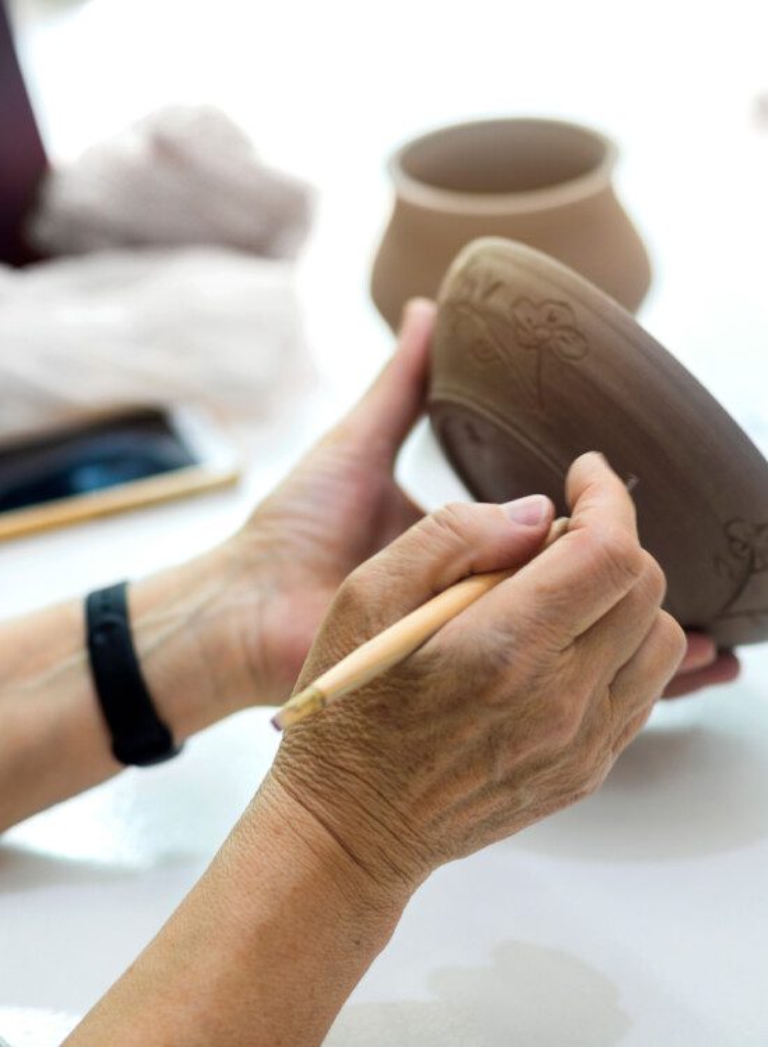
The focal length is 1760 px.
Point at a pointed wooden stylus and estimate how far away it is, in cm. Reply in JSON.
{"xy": [395, 642], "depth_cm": 51.5}
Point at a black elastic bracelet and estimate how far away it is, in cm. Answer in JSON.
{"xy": [123, 681], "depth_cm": 66.0}
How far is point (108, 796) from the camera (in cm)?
66.4
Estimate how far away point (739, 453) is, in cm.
57.1
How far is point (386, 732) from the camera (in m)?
0.538
